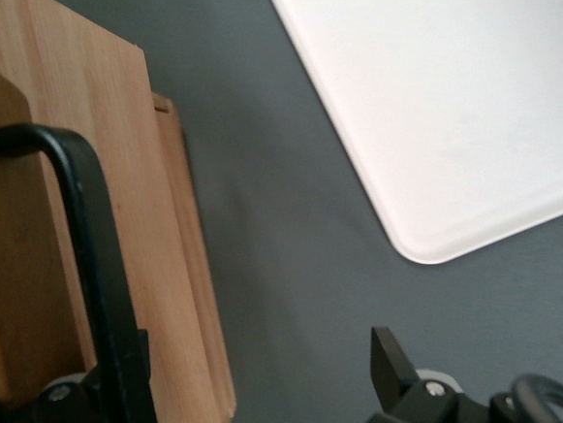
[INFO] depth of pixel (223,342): 40.7 cm
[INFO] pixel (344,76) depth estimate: 34.4 cm
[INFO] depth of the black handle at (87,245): 10.6 cm
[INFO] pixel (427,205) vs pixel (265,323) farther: pixel (265,323)
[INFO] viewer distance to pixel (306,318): 38.2 cm
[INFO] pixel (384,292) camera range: 36.0 cm
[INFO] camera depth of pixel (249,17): 36.1 cm
